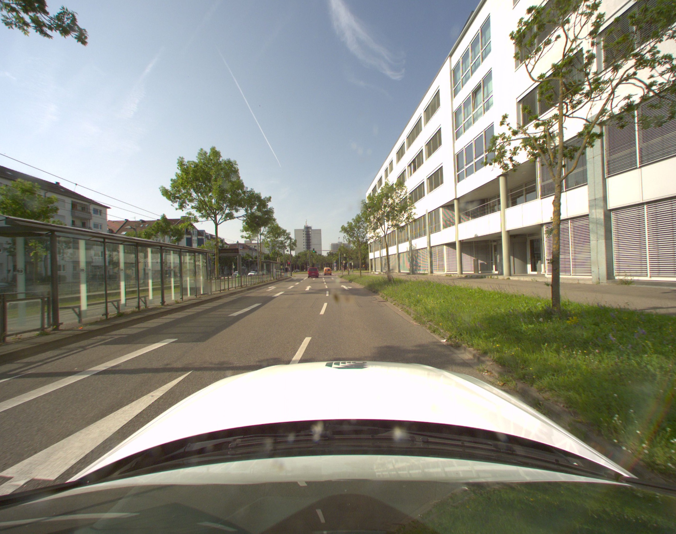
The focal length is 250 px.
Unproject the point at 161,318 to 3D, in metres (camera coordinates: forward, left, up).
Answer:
(8.02, 5.75, -1.67)

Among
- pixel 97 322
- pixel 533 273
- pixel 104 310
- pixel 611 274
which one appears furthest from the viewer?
pixel 533 273

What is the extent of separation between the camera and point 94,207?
47316 millimetres

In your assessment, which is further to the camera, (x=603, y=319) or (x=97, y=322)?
(x=97, y=322)

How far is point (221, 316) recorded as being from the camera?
836cm

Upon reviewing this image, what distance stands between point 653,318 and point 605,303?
144 centimetres

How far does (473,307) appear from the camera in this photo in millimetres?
7212

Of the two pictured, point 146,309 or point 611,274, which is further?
point 611,274

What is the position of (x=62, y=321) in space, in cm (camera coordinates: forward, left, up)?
(612, 678, -134)

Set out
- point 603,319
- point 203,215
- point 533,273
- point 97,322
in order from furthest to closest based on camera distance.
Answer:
point 203,215 → point 533,273 → point 97,322 → point 603,319

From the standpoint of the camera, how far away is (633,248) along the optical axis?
945 centimetres

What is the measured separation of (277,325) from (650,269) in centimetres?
1305

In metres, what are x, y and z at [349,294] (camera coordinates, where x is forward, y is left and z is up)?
(15.12, -0.43, -1.73)

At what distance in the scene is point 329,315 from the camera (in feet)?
27.6

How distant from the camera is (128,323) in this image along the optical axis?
284 inches

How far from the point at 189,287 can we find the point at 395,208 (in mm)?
13905

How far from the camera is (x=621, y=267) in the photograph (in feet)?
32.7

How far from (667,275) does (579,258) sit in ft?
9.55

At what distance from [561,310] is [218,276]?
1755cm

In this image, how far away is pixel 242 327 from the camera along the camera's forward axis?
6765mm

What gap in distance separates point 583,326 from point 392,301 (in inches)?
288

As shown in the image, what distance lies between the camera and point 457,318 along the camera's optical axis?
619 cm

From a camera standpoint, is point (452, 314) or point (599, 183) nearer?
point (452, 314)
